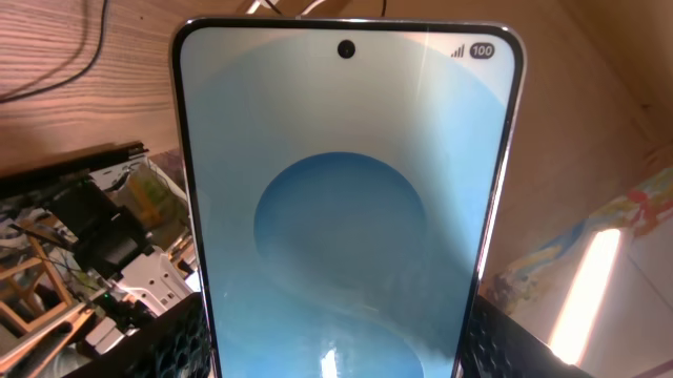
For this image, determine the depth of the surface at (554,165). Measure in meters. about 0.804 m
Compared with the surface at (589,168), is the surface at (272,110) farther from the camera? nope
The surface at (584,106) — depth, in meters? about 0.756 m
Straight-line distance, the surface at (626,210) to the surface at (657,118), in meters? about 2.000 m
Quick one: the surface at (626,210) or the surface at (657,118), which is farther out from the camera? the surface at (626,210)
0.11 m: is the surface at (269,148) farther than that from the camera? nope
